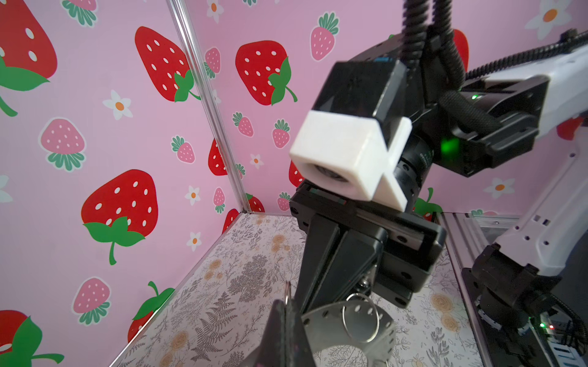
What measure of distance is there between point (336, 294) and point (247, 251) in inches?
24.26

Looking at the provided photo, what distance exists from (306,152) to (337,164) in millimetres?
15

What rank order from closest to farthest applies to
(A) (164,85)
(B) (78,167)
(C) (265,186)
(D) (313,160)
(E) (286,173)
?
(D) (313,160)
(B) (78,167)
(A) (164,85)
(E) (286,173)
(C) (265,186)

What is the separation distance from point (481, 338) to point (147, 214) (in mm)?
795

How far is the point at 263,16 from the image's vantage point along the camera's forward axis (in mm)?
561

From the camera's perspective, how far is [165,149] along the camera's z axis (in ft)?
2.04

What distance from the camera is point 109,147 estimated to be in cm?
49.5

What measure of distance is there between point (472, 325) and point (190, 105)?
2.980 ft

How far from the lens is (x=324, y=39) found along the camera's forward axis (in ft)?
1.75

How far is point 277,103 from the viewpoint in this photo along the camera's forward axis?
26.32 inches

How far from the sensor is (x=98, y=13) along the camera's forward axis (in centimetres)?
47.4

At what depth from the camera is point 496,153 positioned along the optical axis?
0.507 feet

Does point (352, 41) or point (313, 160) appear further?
point (352, 41)

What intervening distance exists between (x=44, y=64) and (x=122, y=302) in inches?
20.27

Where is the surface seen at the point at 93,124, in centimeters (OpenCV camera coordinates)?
(-43.7, -14.8, 46.8)

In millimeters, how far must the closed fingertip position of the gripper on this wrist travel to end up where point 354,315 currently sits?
48

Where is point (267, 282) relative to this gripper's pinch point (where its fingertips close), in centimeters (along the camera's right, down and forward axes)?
(-4.9, 18.4, 47.9)

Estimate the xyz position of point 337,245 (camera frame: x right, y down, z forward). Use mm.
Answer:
(34, 32, 134)

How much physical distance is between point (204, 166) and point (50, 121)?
39.1cm

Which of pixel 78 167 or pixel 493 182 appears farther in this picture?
pixel 493 182

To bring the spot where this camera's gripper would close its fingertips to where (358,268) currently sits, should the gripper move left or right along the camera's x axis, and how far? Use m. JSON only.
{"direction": "right", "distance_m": 0.043}

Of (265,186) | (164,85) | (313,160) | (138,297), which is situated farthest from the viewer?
(265,186)

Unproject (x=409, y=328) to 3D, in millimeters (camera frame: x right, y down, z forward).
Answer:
(250, 255, 411)

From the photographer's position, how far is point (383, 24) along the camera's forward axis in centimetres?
47.8

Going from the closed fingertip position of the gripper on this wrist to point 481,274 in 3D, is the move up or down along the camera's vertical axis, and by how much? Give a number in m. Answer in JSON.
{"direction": "down", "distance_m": 0.080}

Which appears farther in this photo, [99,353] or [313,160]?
[99,353]

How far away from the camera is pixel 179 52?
2.165 feet
